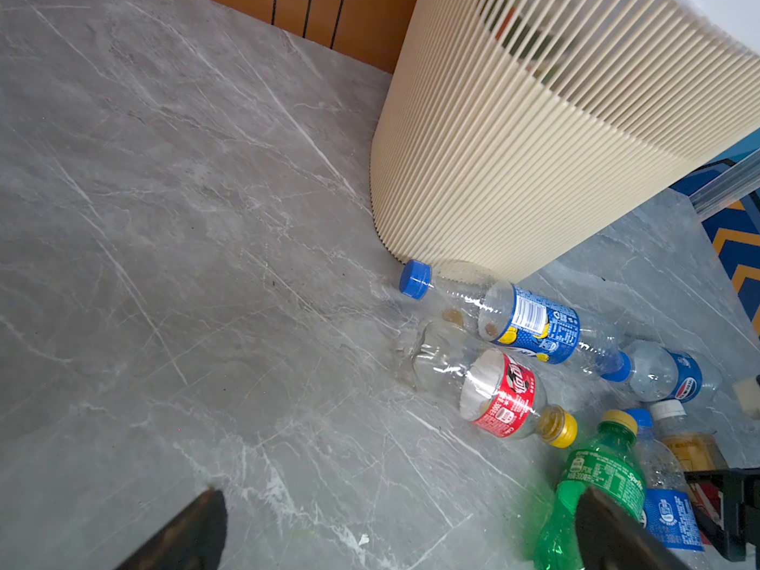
Turn the image a quarter turn counterclockwise. Which of the green bottle seen at (x=601, y=463) or the blue-capped bottle seen at (x=514, y=318) would then be further left?
A: the green bottle B: the blue-capped bottle
=> B
Should the operator aim the camera further left or right to push the green bottle seen at (x=601, y=463) out of the frame sooner?
A: left B: right
=> A
Which side of the image has the green bottle seen at (x=601, y=463) in it, left or right?
A: left B: right
=> B
Moving sideways, through which edge could the blue-capped bottle seen at (x=514, y=318) leave the frame after the shorter trip: right or left?
A: right B: left
=> A
